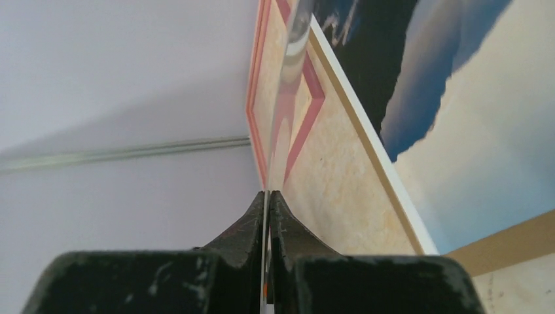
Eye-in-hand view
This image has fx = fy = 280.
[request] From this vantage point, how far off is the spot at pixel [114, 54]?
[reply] 25.9 inches
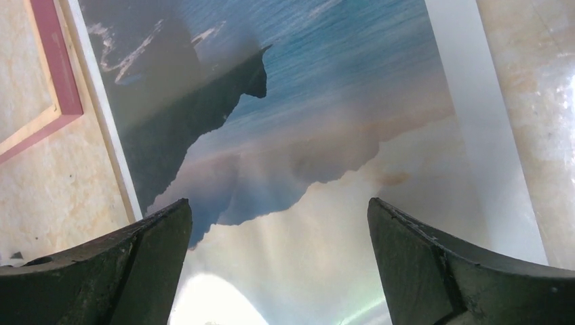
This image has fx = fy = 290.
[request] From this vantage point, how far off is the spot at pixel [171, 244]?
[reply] 4.7 inches
